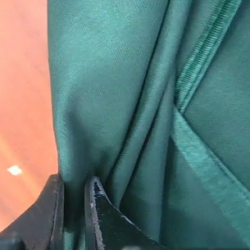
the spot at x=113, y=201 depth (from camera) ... 13.2 centimeters
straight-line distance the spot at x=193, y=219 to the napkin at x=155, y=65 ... 6.0 centimeters
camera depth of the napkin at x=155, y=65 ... 11.9 centimeters
